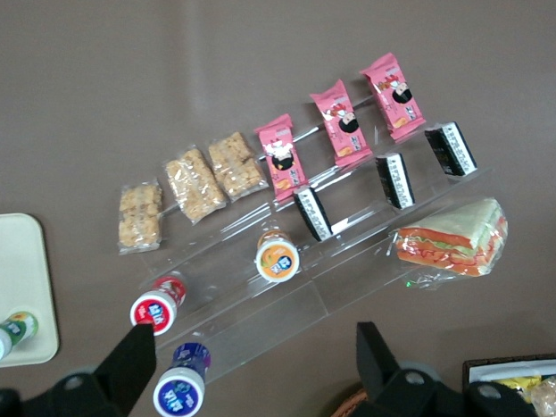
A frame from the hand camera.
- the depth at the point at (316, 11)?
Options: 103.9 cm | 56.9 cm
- 56.9 cm
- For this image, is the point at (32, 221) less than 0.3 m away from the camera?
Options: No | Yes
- No
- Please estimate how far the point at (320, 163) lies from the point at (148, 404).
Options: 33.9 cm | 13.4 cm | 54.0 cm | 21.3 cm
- 54.0 cm
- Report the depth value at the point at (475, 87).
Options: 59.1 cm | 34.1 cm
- 59.1 cm
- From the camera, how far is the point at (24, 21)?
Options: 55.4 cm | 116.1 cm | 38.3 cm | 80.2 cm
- 55.4 cm
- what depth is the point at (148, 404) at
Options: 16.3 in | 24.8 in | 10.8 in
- 24.8 in
